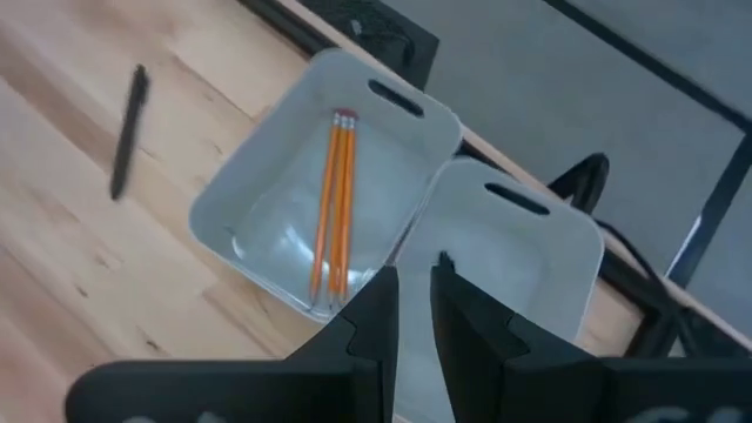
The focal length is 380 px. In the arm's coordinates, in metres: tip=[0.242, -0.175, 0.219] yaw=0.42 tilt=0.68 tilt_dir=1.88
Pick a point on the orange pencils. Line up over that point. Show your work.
Orange pencils: pixel (333, 201)
Going straight down, the gripper lands at: (365, 318)
Gap right in the picture ≈ -0.032 m
Gap up in the picture ≈ 0.105 m
Picture right, in the arm's axes = (cos(yaw), sin(yaw)) = (cos(0.42), sin(0.42)) = (0.913, 0.408)
Picture up, in the arm's axes = (-sin(yaw), cos(yaw)) = (-0.408, 0.913)
Move = gap right × picture right + gap up × picture up = -0.032 × (0.913, 0.408) + 0.105 × (-0.408, 0.913) = (-0.072, 0.083) m
Goal = tip + move = (0.242, -0.175) + (-0.072, 0.083) = (0.170, -0.092) m
Distance to move = √((-0.072)² + 0.083²) = 0.110 m
Already lined up (within 0.02 m)? 0.110 ≥ 0.02, so no
